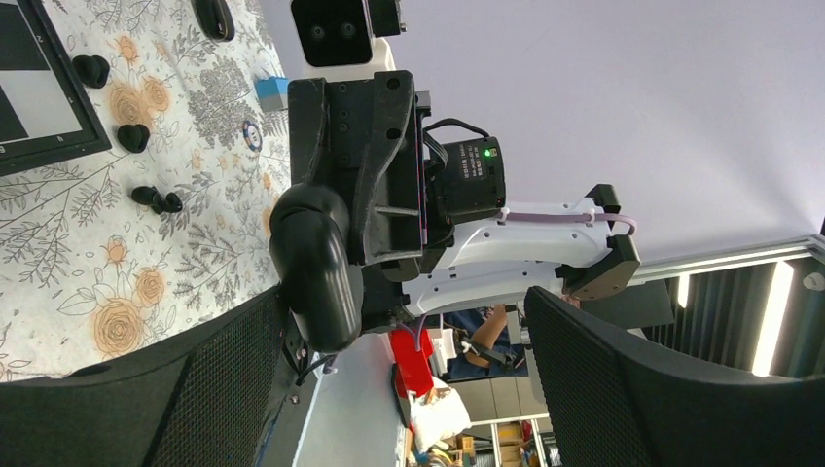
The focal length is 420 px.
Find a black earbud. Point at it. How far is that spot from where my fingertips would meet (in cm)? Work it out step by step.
Where the fingertips would meet: pixel (408, 290), depth ≈ 14.9 cm
Black earbud: pixel (147, 197), depth ≈ 32.1 cm
Ahead = object depth − fingertip depth = 32.1 − 14.9 = 17.2 cm
Right of the fingertips ≈ -20.4 cm
Down from the fingertips ≈ -5.0 cm
Total distance = √(ahead² + right² + down²) = √(17.2² + (-20.4)² + (-5.0)²) = 27.1 cm
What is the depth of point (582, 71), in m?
0.71
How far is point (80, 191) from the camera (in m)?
0.28
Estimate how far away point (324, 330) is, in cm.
15.3
